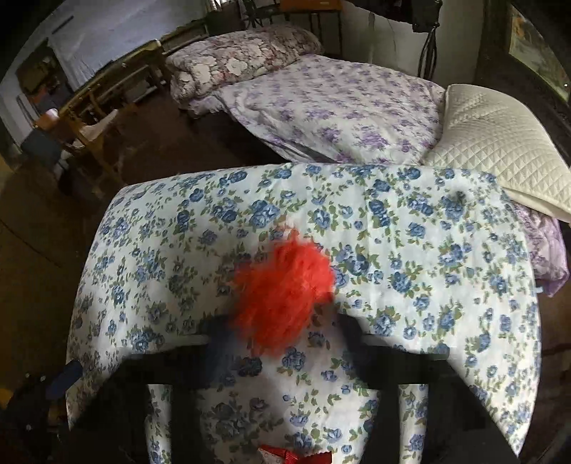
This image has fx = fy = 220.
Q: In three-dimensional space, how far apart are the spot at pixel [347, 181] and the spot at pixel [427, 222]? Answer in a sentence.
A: The spot at pixel [347, 181] and the spot at pixel [427, 222] are 7.5 centimeters apart.
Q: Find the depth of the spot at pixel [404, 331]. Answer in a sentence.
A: In camera coordinates, the spot at pixel [404, 331] has a depth of 11.6 centimeters.
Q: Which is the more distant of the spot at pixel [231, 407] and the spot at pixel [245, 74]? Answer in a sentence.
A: Of the spot at pixel [231, 407] and the spot at pixel [245, 74], the one sitting further away is the spot at pixel [245, 74].
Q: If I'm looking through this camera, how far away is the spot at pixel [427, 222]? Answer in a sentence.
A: From where the picture was taken, the spot at pixel [427, 222] is about 14.9 centimeters away.
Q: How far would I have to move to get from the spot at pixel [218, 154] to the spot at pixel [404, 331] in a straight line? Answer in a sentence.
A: The 3D distance between the spot at pixel [218, 154] and the spot at pixel [404, 331] comes to 115.3 centimeters.
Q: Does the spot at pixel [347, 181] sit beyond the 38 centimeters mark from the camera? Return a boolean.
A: False
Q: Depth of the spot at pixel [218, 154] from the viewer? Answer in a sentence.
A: Judging by eye, the spot at pixel [218, 154] is 105.2 centimeters from the camera.
